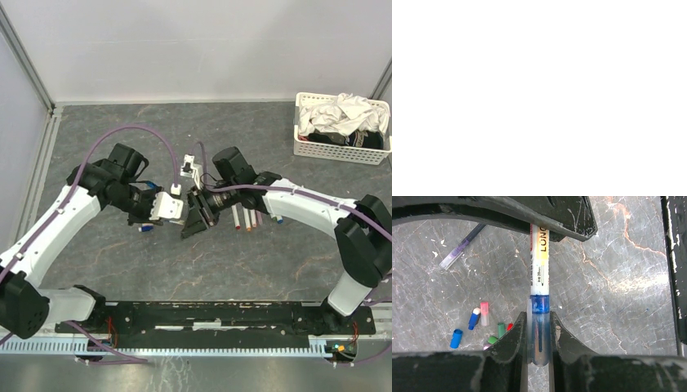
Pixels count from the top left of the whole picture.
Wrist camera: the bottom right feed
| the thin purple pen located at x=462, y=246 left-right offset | Left 12.3 cm |
